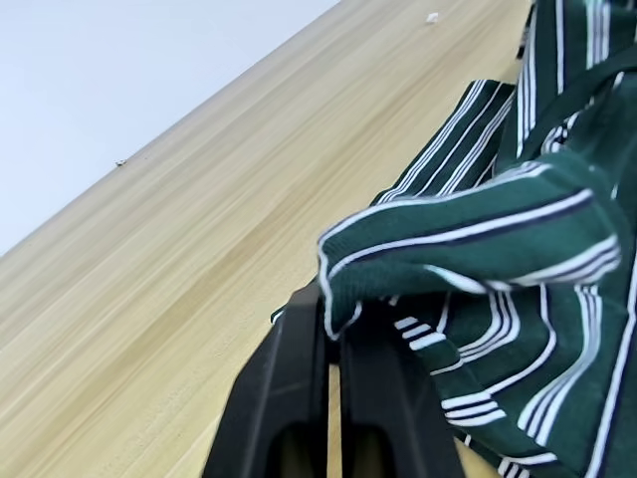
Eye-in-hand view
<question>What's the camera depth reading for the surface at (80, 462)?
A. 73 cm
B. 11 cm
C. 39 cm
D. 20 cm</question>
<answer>D. 20 cm</answer>
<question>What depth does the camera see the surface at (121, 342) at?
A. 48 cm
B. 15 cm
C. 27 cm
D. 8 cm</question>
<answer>C. 27 cm</answer>
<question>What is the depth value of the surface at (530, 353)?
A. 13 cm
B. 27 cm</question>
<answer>A. 13 cm</answer>
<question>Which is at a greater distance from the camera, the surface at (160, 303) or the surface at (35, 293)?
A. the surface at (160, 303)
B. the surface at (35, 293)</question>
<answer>B. the surface at (35, 293)</answer>
